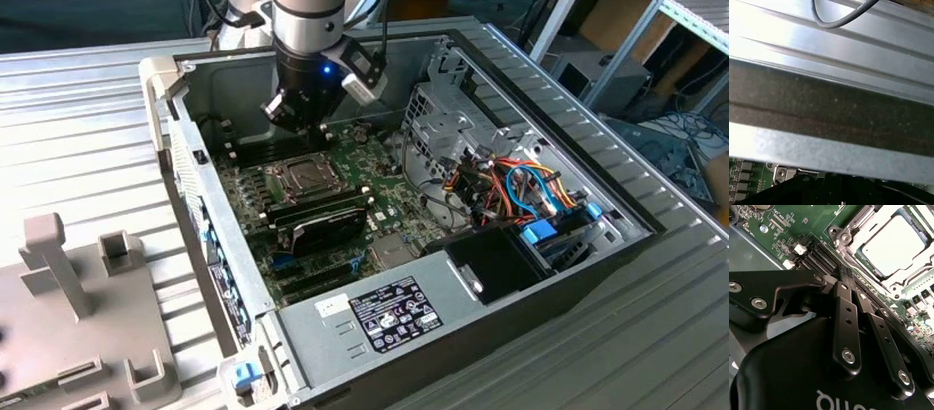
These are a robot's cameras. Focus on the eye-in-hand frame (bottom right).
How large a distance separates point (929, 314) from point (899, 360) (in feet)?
0.443

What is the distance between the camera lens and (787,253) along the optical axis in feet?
0.586

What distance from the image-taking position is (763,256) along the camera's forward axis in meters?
0.175

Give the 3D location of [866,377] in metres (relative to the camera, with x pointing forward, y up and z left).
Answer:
(0.074, -0.031, -0.015)

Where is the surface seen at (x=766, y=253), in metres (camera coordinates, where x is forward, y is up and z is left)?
(0.177, 0.057, 0.068)

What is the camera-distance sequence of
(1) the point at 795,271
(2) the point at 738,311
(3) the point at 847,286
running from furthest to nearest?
(3) the point at 847,286
(1) the point at 795,271
(2) the point at 738,311

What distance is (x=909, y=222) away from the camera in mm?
142

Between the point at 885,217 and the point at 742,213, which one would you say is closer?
the point at 885,217

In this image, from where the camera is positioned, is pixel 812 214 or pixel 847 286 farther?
pixel 812 214

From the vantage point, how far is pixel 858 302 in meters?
0.123

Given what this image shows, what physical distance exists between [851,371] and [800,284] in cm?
5.9

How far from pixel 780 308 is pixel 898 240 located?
11.6 cm

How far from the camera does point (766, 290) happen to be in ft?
0.271

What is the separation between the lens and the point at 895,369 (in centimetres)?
7.5

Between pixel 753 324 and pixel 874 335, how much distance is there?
61 mm

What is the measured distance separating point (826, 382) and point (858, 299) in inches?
2.93

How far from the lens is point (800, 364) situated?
0.064 metres

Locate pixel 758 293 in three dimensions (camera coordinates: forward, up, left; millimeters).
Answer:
(78, 6, 34)

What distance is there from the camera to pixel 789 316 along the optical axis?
0.366 ft

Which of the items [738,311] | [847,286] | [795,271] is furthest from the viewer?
[847,286]

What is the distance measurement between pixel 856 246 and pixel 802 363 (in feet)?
0.407

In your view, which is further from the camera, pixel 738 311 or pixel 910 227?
pixel 910 227

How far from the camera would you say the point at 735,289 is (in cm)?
7.3
